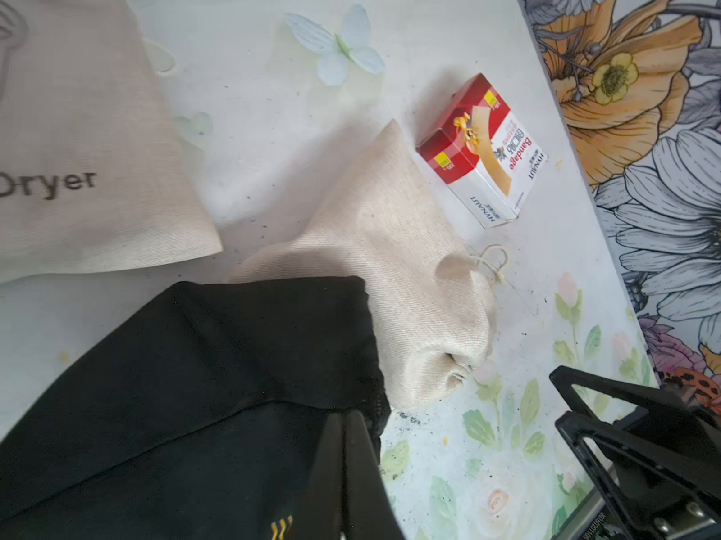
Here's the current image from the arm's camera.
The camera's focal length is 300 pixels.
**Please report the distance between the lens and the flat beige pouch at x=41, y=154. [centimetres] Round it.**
The flat beige pouch at x=41, y=154 sits 16 centimetres from the camera.

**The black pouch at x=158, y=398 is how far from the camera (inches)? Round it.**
The distance between the lens and the black pouch at x=158, y=398 is 7 inches.

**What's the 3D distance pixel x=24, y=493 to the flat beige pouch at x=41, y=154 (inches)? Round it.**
The vector from pixel x=24, y=493 to the flat beige pouch at x=41, y=154 has a length of 6 inches.

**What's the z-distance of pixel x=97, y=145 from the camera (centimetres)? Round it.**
Pixel x=97, y=145 is at a depth of 19 centimetres.

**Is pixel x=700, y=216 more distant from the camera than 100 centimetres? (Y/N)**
N.

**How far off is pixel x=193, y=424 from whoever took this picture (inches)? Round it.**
Seen from the camera, pixel x=193, y=424 lies at a depth of 7 inches.

